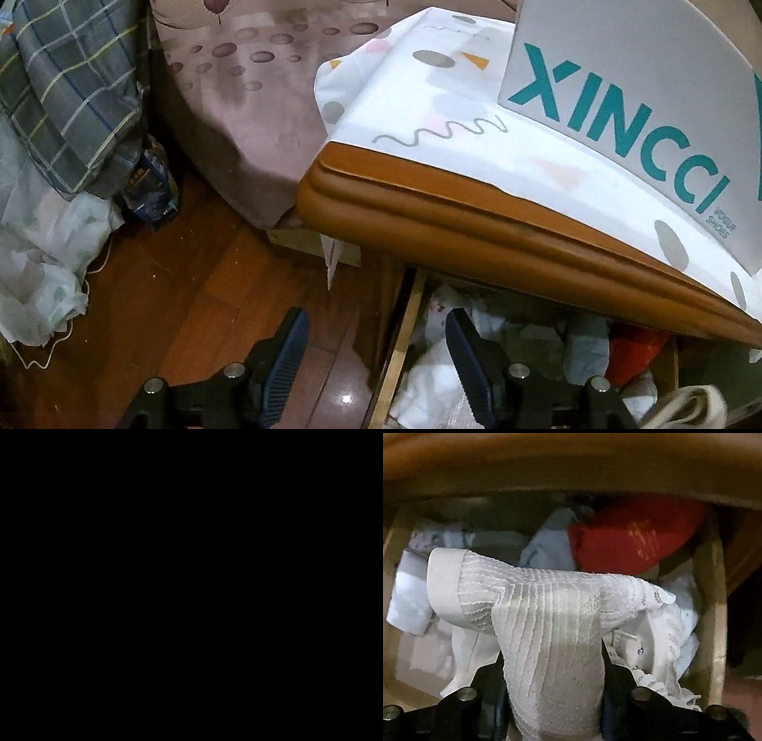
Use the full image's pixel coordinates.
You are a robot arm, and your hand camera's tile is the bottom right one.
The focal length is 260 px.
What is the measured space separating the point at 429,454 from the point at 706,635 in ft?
0.697

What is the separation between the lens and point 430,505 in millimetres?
323

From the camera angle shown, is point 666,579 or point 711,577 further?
point 666,579

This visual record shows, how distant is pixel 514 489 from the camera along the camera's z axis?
0.499 feet

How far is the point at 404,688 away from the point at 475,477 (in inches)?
9.81

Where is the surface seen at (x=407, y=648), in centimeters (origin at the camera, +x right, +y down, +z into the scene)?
(-20.8, 8.0, 28.1)

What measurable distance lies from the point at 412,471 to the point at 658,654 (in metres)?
0.151

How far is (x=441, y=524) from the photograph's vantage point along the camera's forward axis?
29.5 centimetres

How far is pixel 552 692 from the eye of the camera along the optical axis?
86 mm

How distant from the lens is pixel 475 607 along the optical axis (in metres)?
0.098

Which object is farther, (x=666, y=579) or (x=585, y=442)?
(x=666, y=579)

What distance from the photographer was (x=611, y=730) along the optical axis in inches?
2.89

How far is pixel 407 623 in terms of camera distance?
25.8 centimetres

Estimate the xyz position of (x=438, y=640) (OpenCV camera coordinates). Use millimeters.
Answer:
(-157, 65, 277)

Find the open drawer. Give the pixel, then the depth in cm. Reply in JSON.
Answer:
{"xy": [714, 594], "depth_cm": 18.0}

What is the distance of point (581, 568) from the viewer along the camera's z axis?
0.740 feet

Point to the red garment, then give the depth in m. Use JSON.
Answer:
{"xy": [631, 534], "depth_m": 0.200}

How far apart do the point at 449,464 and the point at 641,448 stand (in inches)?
2.79

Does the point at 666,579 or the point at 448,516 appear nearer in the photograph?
the point at 666,579
